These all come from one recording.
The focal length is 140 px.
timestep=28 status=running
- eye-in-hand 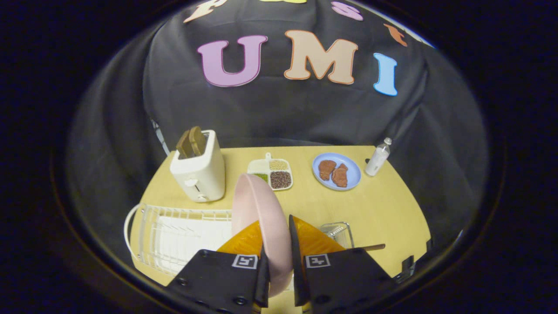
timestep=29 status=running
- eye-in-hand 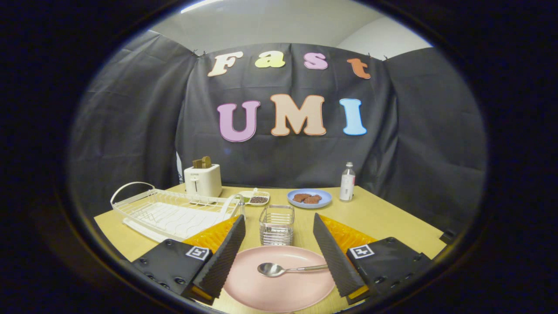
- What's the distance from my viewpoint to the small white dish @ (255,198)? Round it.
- About 0.61 m.
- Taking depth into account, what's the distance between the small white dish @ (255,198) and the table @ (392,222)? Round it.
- About 0.56 m.
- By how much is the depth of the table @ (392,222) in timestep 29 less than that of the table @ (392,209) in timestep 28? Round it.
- 0.08 m.
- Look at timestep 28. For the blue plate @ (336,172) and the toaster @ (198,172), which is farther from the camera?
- The blue plate.
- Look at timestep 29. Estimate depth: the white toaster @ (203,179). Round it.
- About 0.49 m.
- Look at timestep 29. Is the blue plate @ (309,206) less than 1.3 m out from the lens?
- Yes.
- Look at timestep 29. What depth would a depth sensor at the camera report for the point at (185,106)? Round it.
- About 0.79 m.
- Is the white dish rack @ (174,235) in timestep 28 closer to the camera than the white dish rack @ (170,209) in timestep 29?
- Yes.
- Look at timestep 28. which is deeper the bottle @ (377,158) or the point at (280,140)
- The point at (280,140).
